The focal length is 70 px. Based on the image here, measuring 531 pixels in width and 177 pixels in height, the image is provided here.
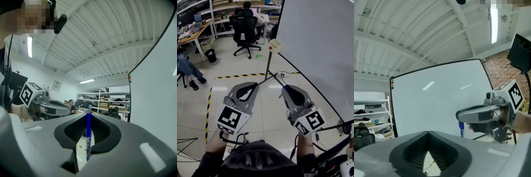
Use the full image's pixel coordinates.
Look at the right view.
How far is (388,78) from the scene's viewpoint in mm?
2163

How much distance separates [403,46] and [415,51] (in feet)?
1.30

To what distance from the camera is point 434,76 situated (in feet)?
2.37

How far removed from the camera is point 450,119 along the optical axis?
2.069ft

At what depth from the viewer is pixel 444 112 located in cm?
64.1

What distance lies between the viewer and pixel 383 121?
77.57 inches

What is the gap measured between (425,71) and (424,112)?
0.43 meters

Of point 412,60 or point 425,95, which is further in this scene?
point 412,60

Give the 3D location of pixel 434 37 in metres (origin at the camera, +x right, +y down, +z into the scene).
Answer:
(-0.131, -1.242, 1.479)

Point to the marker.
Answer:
(460, 127)

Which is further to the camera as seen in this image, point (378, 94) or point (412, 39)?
point (378, 94)

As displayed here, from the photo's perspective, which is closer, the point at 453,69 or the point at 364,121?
the point at 453,69

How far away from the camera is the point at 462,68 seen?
0.78 metres

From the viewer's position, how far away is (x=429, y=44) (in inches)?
65.66

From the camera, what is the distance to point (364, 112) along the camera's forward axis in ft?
3.51

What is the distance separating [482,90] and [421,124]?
2.432ft

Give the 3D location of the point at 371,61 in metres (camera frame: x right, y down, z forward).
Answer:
(-1.927, -0.854, 1.223)

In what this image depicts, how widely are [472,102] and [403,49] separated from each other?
1.75 metres
